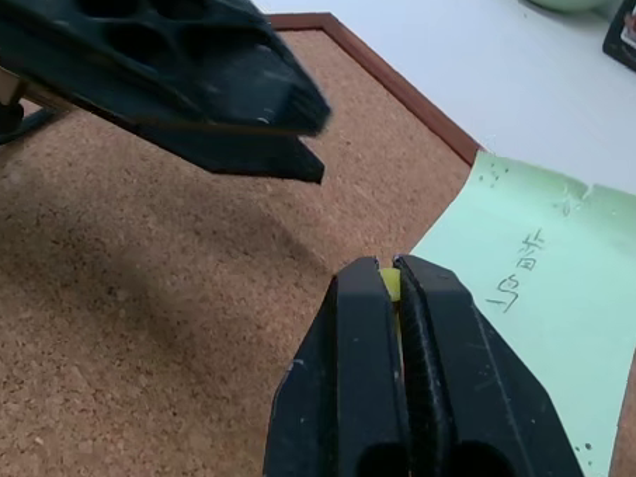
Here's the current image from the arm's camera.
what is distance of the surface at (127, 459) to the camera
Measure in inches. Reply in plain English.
Measured from the camera, the surface at (127, 459) is 5.5 in away.

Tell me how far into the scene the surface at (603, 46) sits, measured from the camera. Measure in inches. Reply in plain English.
From the lens, the surface at (603, 46) is about 18.5 in away.

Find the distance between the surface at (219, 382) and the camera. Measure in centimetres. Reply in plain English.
The distance from the camera to the surface at (219, 382) is 16.1 cm.

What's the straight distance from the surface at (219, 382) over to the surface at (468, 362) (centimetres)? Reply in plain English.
A string stretched from the surface at (219, 382) to the surface at (468, 362) would measure 10.8 cm.

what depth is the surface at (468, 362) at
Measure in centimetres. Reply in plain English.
The camera is separated from the surface at (468, 362) by 6.7 cm.

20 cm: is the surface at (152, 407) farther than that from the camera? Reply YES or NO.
NO

